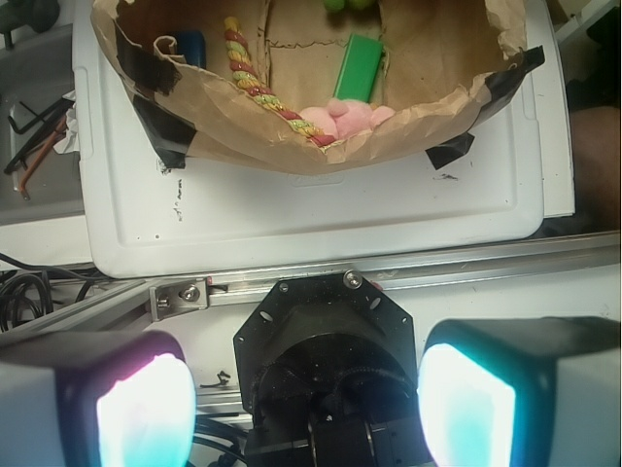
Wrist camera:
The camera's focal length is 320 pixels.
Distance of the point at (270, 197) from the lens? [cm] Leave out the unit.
25.5
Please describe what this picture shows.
The picture shows a robotic workspace viewed from a gripper with two glowing fingertips, with a brown paper container of colourful objects resting on a white plastic surface beyond a metal rail.
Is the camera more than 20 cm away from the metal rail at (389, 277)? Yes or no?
Yes
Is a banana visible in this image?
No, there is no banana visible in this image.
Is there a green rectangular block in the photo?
Yes, a green rectangular block is visible.
